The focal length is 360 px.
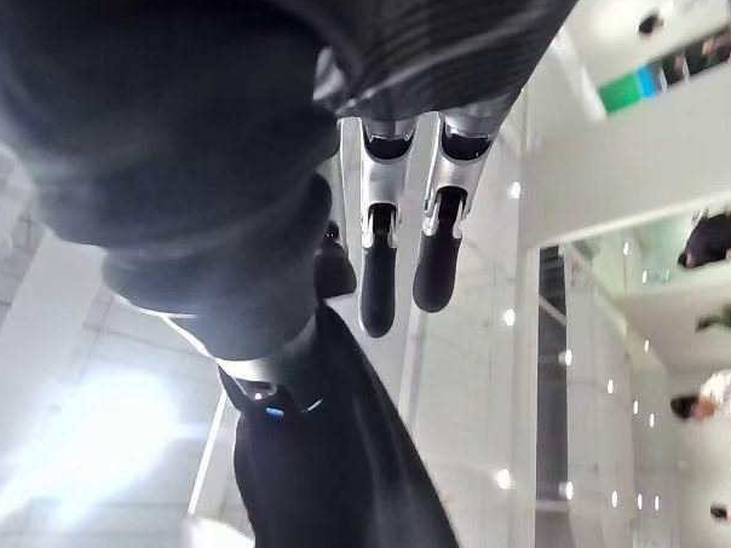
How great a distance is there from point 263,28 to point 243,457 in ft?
0.33

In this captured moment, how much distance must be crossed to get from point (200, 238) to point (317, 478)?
73 mm

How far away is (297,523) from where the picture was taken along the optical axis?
0.10 m

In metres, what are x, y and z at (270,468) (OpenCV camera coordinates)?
(-0.026, 0.053, 0.097)

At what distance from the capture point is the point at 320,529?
94 mm

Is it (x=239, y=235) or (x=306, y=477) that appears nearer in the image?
(x=239, y=235)

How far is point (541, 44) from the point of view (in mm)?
69

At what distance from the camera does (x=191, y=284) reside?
0.06 m

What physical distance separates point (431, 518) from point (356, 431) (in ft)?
0.10

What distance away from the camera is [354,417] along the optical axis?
9.5cm

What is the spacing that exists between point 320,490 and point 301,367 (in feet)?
0.11

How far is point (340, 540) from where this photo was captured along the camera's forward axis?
92 mm

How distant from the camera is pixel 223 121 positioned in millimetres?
48

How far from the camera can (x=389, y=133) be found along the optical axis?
10.8 cm

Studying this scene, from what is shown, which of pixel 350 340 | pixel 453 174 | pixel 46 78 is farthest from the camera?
pixel 453 174

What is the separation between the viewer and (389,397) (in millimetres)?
102

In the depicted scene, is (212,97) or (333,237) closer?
(212,97)

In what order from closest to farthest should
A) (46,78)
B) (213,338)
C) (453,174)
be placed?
(46,78)
(213,338)
(453,174)

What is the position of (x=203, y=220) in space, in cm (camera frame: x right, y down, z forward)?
(-2.4, -0.8, 5.4)

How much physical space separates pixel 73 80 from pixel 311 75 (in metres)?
0.03

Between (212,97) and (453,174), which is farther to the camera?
(453,174)

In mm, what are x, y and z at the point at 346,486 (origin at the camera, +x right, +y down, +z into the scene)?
(-5, 56, 94)

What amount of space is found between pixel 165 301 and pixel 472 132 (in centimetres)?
8.7
